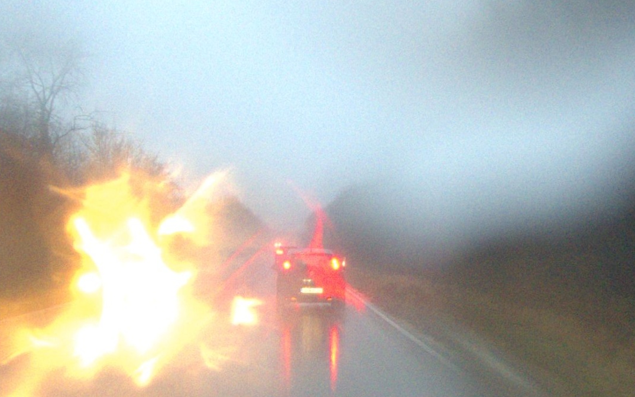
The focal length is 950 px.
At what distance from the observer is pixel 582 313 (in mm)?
22376

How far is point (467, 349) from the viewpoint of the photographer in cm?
1395

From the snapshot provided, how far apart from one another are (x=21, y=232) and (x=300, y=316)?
16.3 metres

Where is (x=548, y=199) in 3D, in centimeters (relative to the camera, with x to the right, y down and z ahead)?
(627, 3, 2599)

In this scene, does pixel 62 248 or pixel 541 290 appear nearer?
pixel 541 290

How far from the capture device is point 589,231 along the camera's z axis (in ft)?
74.3

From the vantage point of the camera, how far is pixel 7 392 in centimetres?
980

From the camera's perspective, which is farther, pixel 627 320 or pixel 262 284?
pixel 262 284

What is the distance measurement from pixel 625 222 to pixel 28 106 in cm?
2680

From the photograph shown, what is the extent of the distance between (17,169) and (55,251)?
4.20m

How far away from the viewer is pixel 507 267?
30.8 metres

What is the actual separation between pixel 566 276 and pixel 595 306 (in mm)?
1419

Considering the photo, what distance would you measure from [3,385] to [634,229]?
12599 millimetres

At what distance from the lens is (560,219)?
26.0m

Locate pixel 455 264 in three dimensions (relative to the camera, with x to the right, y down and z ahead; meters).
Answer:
(5.81, 2.66, 40.16)

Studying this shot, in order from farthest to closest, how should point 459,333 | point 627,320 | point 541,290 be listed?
1. point 541,290
2. point 627,320
3. point 459,333

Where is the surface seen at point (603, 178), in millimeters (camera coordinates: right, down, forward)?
(5862, -386, 19652)

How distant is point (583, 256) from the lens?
23441 mm

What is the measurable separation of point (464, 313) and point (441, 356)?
7.19 meters

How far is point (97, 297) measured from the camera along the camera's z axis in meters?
22.2

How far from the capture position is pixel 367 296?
72.2 feet

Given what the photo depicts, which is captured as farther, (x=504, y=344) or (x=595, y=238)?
(x=595, y=238)

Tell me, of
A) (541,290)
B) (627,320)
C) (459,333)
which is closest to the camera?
(459,333)
